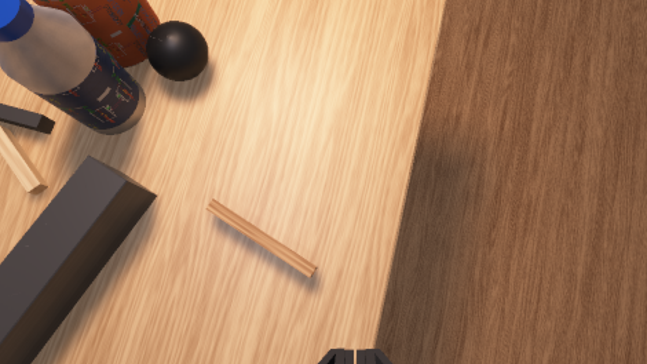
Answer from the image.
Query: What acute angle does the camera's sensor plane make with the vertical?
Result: 78 deg
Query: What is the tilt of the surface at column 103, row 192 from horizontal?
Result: 0 deg
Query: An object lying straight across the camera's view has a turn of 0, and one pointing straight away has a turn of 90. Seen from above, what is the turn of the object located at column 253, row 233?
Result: 33 deg
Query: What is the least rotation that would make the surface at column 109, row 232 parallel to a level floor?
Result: 90 deg
